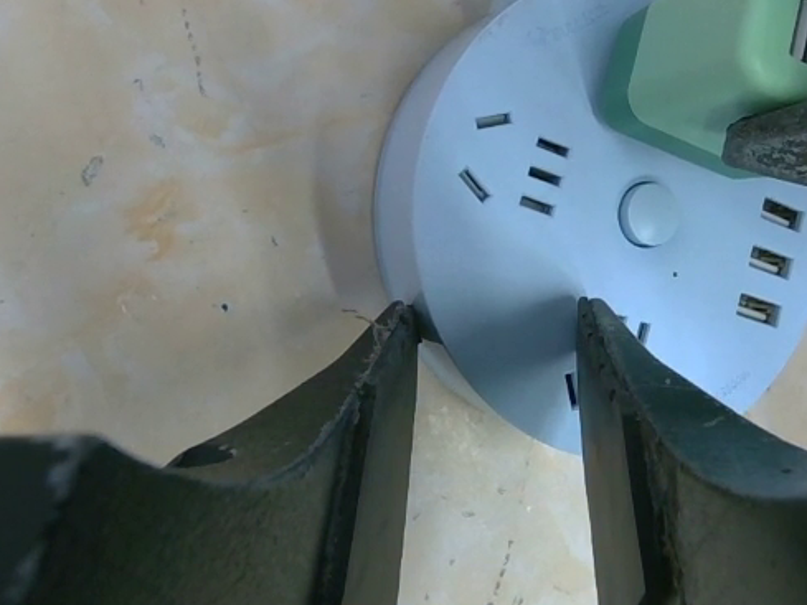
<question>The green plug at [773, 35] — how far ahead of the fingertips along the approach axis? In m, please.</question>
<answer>0.012 m.</answer>
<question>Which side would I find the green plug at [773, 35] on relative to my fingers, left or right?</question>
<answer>Right.</answer>
